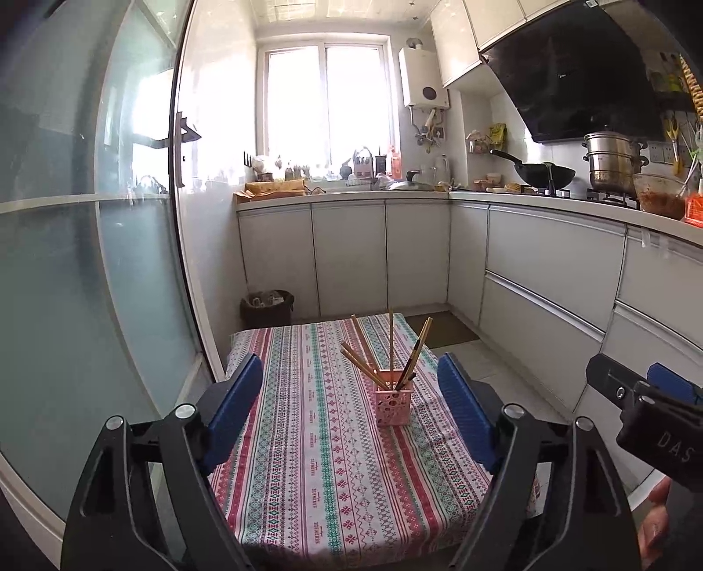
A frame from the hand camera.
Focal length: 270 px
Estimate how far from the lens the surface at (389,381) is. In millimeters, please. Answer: 547 mm, roughly.
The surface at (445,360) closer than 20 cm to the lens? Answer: Yes
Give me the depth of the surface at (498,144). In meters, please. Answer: The depth is 1.489 m.
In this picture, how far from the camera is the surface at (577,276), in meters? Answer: Maybe 0.655 m.
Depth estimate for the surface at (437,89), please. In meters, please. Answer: I'd estimate 1.566 m.
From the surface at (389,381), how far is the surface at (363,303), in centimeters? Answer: 106.3 cm or so.
